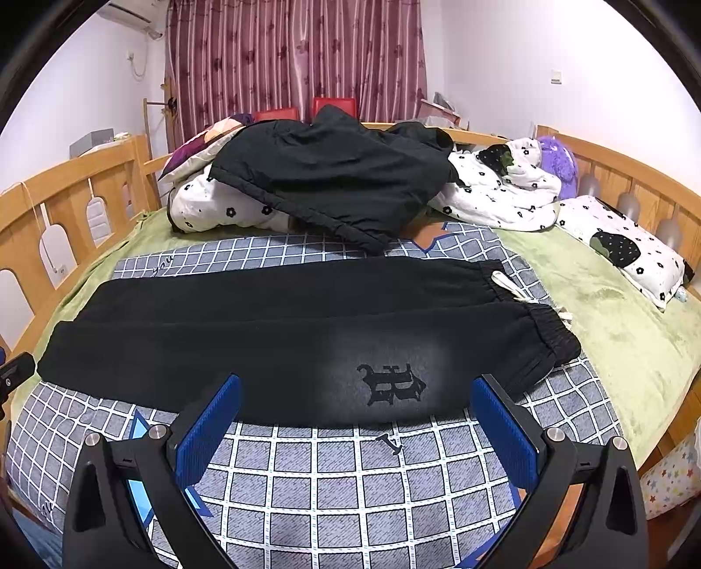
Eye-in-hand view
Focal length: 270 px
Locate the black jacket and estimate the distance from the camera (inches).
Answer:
(333,175), 20.2 in
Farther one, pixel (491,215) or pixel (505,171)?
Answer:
pixel (505,171)
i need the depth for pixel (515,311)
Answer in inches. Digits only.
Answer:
13.5
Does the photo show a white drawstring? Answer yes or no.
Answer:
Yes
